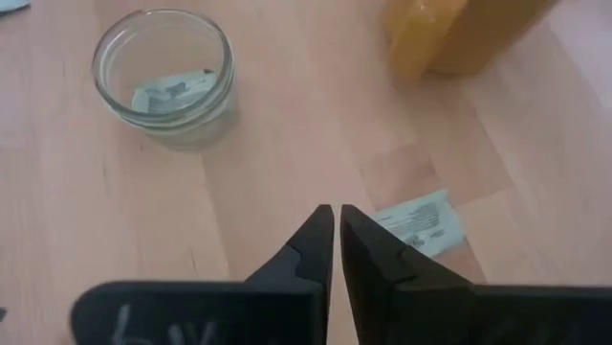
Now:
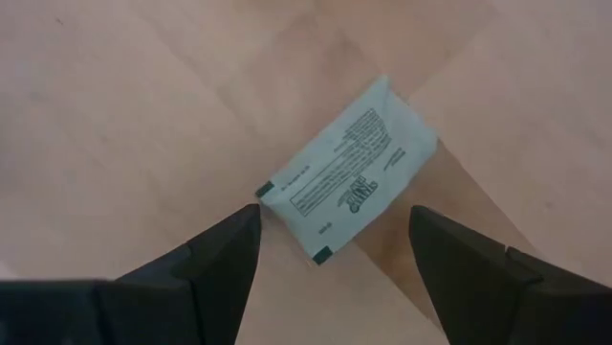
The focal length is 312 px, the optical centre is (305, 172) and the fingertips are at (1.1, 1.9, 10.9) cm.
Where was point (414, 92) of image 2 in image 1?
[459, 205]
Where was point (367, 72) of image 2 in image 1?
[436, 184]
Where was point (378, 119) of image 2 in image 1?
[435, 208]
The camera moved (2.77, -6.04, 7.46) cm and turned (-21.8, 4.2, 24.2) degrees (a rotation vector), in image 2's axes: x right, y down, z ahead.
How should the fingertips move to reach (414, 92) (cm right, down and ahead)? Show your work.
Match in image 1: (459, 205)
Lens distortion: small
Without the rotation = (459, 205) rotated by (21.8, -4.2, -24.2) degrees = (416, 23)
Shift in y = 23 - 92 = -69 px
Pixels from centre = 23 - 172 = -149 px
Depth = (focal length * move down - pixels from centre * move ahead) / shift = (312 * (-6.04) - (-149) * 7.46) / (-69) = (-1884.48 - (-1111.54)) / (-69) = -772.94 / (-69) = 11.2 cm
Right of the camera = (x - centre x) * depth / focal length = (414 - 305) * 11.2 / 312 = 3.9 cm
Down from the camera = (y - centre y) * depth / focal length = (92 - 172) * 11.2 / 312 = -2.9 cm
From the fingertips = (right, down, depth) - fingertips = (3.9, -2.9, 11.2) - (1.1, 1.9, 10.9) = (2.8, -4.8, 0.3) cm
Between the fingers? no
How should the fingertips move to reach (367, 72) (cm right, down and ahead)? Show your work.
Match in image 1: (436, 184)
Lens distortion: small
Without the rotation = (436, 184) rotated by (21.8, -4.2, -24.2) degrees = (388, 10)
Shift in y = 10 - 72 = -62 px
Pixels from centre = 10 - 172 = -162 px
Depth = (focal length * move down - pixels from centre * move ahead) / shift = (312 * (-6.04) - (-162) * 7.46) / (-62) = (-1884.48 - (-1208.52)) / (-62) = -675.96 / (-62) = 10.9 cm
Right of the camera = (x - centre x) * depth / focal length = (367 - 305) * 10.9 / 312 = 2.2 cm
Down from the camera = (y - centre y) * depth / focal length = (72 - 172) * 10.9 / 312 = -3.5 cm
From the fingertips = (right, down, depth) - fingertips = (2.2, -3.5, 10.9) - (1.1, 1.9, 10.9) = (1.1, -5.4, 0.0) cm
Between the fingers? no
